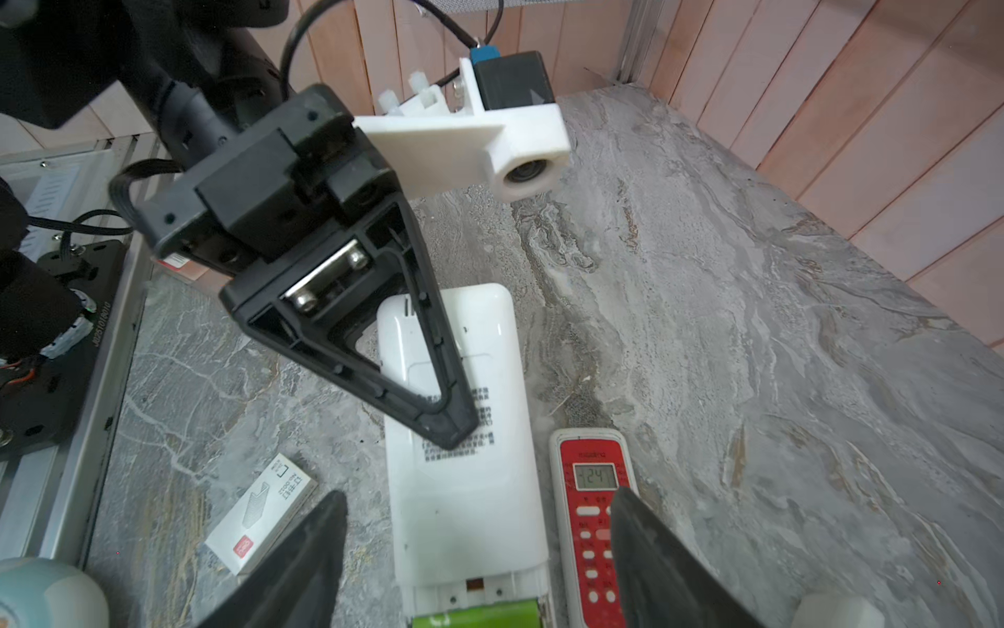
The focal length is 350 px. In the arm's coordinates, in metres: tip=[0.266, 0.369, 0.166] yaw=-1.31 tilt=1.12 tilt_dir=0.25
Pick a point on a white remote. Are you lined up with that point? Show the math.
White remote: at (463, 489)
Going straight down, the gripper lands at: (471, 526)
Gap right in the image ~ -0.003 m
Gap up in the image ~ 0.010 m
Image right, in the arm's axes = (cos(yaw), sin(yaw)) = (cos(-1.31), sin(-1.31)) = (0.258, -0.966)
Image up, in the arm's axes = (-sin(yaw), cos(yaw)) = (0.966, 0.258)
Move = gap right * image right + gap up * image up = -0.003 * (0.258, -0.966) + 0.010 * (0.966, 0.258) = (0.009, 0.005) m
New position = tip + move = (0.266, 0.369) + (0.009, 0.005) = (0.275, 0.374) m
Length of the move = sqrt(0.009**2 + 0.005**2) = 0.010 m
Lined up (within 0.02 m)? 0.010 < 0.02, so yes
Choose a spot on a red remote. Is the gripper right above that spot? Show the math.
Red remote: at (594, 505)
Going straight down, the gripper lands at: (471, 526)
Gap right in the image ~ 0.078 m
Gap up in the image ~ 0.024 m
Image right, in the arm's axes = (cos(yaw), sin(yaw)) = (cos(-1.31), sin(-1.31)) = (0.258, -0.966)
Image up, in the arm's axes = (-sin(yaw), cos(yaw)) = (0.966, 0.258)
Move = gap right * image right + gap up * image up = 0.078 * (0.258, -0.966) + 0.024 * (0.966, 0.258) = (0.043, -0.069) m
New position = tip + move = (0.266, 0.369) + (0.043, -0.069) = (0.309, 0.300) m
Length of the move = sqrt(0.043**2 + (-0.069)**2) = 0.081 m
Lined up (within 0.02 m)? 0.081 >= 0.02, so no
